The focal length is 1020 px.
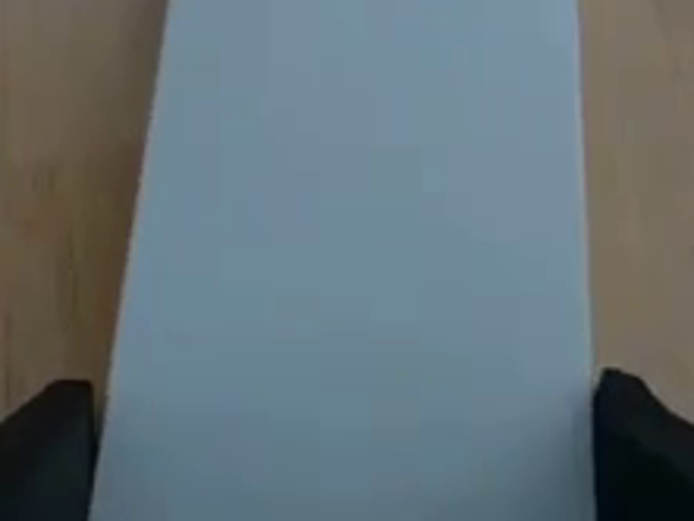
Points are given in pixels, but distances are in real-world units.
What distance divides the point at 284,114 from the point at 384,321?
1.02 inches

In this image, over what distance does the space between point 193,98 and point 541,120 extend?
3.8 cm

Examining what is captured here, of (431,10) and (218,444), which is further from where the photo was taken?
(431,10)

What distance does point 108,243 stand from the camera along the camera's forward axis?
0.406 feet

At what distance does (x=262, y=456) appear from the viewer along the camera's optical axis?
0.328 feet

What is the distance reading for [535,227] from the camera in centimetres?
11.1

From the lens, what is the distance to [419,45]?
0.389 feet

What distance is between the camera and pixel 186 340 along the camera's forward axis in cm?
10.3

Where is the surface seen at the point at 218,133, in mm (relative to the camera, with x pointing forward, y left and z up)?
(112, 14, 14)

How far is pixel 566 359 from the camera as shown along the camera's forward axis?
4.18 inches

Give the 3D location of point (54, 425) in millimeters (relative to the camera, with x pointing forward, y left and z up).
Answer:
(91, 27, -15)

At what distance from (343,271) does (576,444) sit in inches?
1.12

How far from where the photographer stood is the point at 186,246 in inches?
4.19

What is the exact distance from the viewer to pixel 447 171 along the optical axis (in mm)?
113

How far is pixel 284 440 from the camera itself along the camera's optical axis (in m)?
0.10

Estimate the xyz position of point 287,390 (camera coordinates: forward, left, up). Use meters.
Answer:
(0.103, 0.006, -0.013)

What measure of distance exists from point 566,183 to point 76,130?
0.197 feet

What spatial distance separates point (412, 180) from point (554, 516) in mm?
37
